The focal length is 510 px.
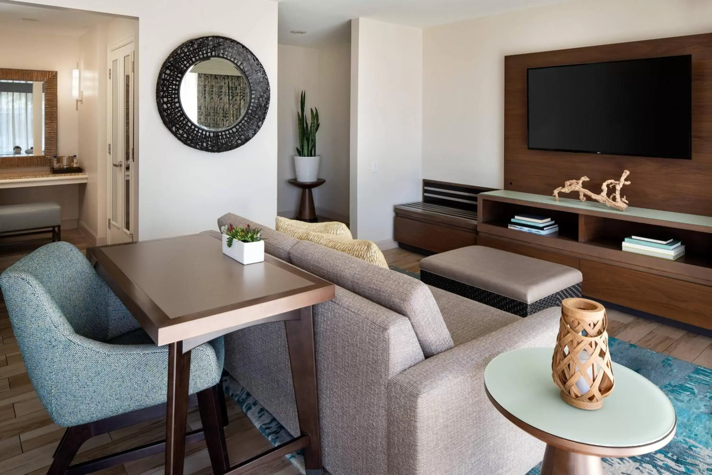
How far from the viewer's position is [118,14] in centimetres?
354

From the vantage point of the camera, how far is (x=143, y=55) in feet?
12.0

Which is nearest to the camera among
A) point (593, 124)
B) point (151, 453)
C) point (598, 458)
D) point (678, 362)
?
point (598, 458)

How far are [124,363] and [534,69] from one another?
12.9 ft

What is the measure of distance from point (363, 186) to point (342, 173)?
169 centimetres

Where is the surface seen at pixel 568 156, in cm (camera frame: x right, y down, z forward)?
(174, -67, 421)

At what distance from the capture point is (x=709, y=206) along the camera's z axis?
3.46m

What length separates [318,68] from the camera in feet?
22.5

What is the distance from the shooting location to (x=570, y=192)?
4203 millimetres

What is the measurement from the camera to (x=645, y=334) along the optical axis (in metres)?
3.26

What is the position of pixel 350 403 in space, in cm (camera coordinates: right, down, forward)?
(-2, 54, 167)

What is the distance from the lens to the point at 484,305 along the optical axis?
2445 mm

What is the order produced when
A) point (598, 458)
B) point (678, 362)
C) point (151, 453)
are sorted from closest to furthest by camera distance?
1. point (598, 458)
2. point (151, 453)
3. point (678, 362)

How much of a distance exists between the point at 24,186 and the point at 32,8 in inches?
75.2

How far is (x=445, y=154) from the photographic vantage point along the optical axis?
209 inches

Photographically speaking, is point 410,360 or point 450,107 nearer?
point 410,360

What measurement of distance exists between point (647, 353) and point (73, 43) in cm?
651

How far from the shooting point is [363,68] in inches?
194

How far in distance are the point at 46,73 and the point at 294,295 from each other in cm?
581

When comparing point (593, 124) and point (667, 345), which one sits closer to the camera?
point (667, 345)

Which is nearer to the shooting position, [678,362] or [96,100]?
[678,362]

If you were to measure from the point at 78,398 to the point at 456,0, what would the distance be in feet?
12.9

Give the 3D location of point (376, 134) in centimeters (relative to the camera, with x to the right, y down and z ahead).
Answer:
(20, -103, 514)
